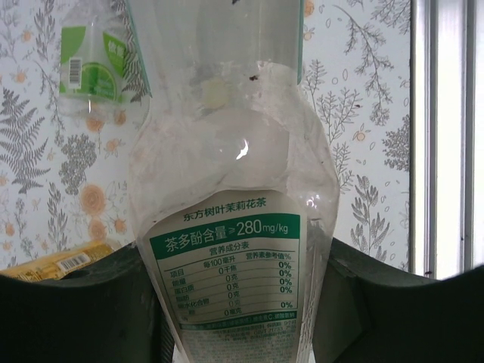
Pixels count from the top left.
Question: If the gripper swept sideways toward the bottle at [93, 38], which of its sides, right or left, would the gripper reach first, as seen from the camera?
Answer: Right.

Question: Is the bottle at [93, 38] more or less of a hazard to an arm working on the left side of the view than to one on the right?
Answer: More.

